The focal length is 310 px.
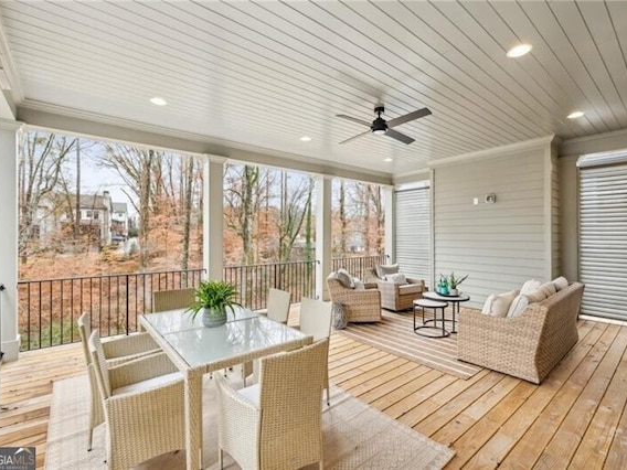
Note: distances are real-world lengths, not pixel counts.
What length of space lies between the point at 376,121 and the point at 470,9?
1384 millimetres

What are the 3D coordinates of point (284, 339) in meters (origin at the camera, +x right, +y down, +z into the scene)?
(-0.21, 0.75, 2.20)

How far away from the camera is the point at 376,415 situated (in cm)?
242

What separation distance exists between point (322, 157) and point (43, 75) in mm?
4112

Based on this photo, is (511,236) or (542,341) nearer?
(542,341)

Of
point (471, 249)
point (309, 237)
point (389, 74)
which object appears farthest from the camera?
point (309, 237)

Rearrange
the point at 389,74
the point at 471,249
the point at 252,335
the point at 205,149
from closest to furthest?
1. the point at 252,335
2. the point at 389,74
3. the point at 205,149
4. the point at 471,249

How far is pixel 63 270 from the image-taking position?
556 cm

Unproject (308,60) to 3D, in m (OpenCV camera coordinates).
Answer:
(-0.04, -1.52, 2.65)

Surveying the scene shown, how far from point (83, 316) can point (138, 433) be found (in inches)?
31.8

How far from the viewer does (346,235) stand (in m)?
9.29

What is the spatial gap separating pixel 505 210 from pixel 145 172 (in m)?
7.05

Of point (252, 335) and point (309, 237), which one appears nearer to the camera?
point (252, 335)

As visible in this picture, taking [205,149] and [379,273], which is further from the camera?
[379,273]

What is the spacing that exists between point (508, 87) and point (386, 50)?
1587 millimetres

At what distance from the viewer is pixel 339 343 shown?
4091 mm

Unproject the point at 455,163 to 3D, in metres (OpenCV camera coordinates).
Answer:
(2.86, -1.43, 6.07)

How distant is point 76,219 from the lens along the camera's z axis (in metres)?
5.67

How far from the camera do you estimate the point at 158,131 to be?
14.4 ft

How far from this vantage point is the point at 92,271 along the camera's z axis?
5766 millimetres

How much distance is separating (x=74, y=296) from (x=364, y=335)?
524cm

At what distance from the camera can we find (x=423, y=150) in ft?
18.3

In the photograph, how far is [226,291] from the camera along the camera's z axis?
256 cm
